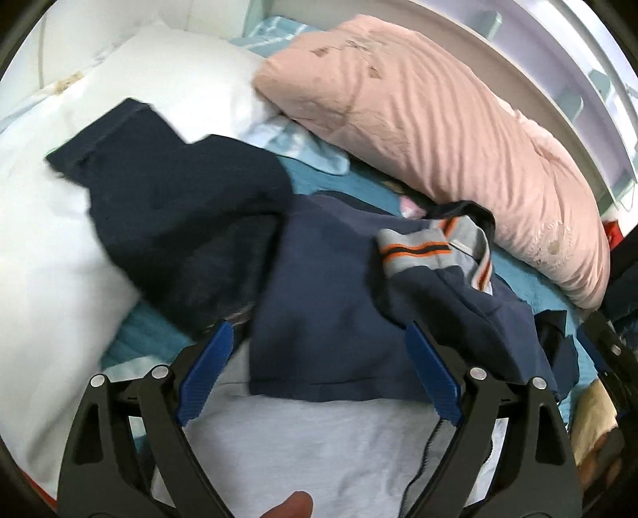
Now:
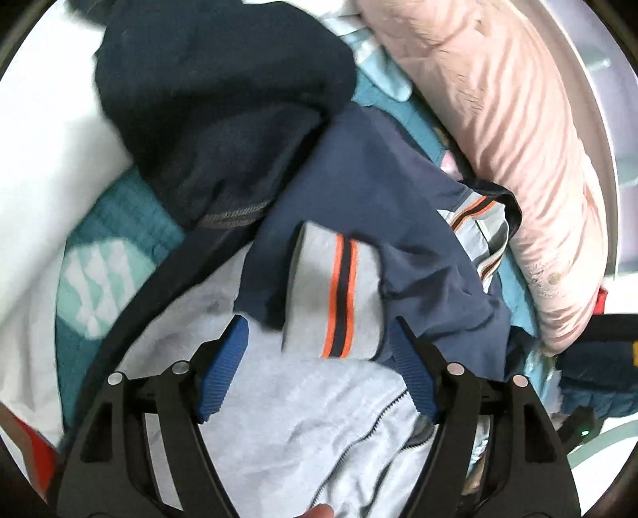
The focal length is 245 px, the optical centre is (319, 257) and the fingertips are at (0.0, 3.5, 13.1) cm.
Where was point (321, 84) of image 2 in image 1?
[263, 194]
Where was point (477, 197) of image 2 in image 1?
[438, 223]
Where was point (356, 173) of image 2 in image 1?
[321, 253]
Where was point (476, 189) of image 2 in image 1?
[436, 216]
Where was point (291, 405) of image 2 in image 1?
[328, 462]
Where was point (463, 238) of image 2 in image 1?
[444, 264]
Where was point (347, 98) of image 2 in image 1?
[291, 195]
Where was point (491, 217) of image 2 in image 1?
[461, 232]
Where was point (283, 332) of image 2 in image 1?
[298, 400]
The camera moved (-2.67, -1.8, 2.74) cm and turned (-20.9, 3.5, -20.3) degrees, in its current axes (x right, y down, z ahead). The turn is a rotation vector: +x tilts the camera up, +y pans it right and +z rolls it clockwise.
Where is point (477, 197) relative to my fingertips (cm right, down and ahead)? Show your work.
In image 1: (438, 223)
Lens distortion: too large to triangulate
Depth by eye ≈ 22.7 cm
Right of the camera ≈ 17.6 cm
Down from the camera ≈ -6.7 cm
Offset = (right, down, depth) - fingertips = (17.6, -6.7, 22.7) - (0.0, 3.5, 13.1) = (17.6, -10.2, 9.6) cm
Between the fingers? no
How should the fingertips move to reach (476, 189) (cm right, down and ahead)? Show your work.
In image 1: (436, 216)
Lens distortion: too large to triangulate
Depth by eye ≈ 25.2 cm
Right of the camera ≈ 19.6 cm
Down from the camera ≈ -8.5 cm
Offset = (right, down, depth) - fingertips = (19.6, -8.5, 25.2) - (0.0, 3.5, 13.1) = (19.6, -12.0, 12.1) cm
Between the fingers? no
